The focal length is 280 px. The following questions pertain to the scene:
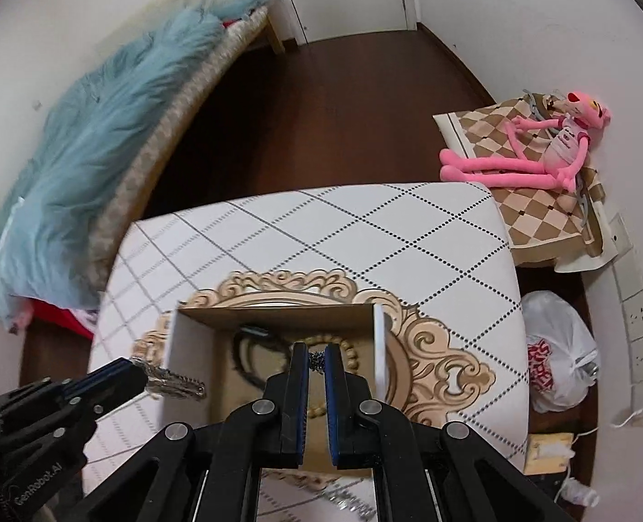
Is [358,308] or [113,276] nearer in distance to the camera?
[358,308]

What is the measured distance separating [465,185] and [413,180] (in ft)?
2.054

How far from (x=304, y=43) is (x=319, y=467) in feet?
8.011

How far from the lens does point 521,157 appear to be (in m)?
0.537

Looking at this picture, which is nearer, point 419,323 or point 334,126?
point 419,323

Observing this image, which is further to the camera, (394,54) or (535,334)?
(394,54)

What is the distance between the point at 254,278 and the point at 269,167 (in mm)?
865

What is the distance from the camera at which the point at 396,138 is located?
984mm

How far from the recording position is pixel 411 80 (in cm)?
117.1

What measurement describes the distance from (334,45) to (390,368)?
2125mm

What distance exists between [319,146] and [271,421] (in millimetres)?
1104

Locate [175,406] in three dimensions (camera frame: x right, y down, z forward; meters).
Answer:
(-0.129, 0.127, 0.201)

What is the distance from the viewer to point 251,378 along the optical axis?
0.231m

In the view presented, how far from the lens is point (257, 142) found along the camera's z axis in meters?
1.164

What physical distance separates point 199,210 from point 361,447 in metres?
0.391

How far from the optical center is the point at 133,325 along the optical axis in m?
0.320

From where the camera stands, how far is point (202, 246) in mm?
347

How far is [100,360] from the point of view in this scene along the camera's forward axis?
0.309 metres

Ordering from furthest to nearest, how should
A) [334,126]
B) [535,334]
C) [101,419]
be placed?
1. [334,126]
2. [535,334]
3. [101,419]

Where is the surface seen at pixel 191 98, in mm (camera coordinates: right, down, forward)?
(-414, -537, 738)

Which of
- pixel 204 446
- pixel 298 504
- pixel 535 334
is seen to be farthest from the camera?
pixel 535 334

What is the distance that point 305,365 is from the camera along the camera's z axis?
0.328 ft

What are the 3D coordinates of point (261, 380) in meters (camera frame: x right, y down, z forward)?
(-0.054, 0.106, 0.230)
